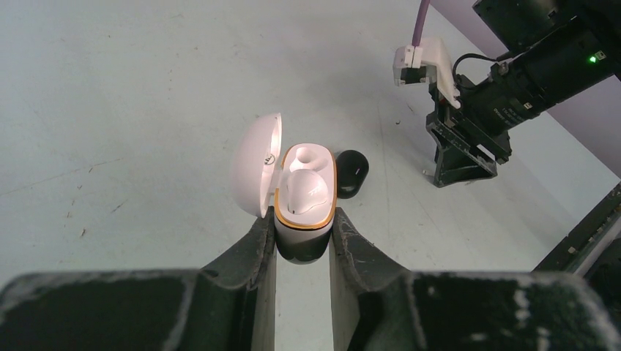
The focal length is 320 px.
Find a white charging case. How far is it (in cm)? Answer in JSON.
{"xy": [302, 191], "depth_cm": 11.0}
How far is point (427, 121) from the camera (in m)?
0.322
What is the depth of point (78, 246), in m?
0.250
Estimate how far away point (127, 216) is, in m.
0.274
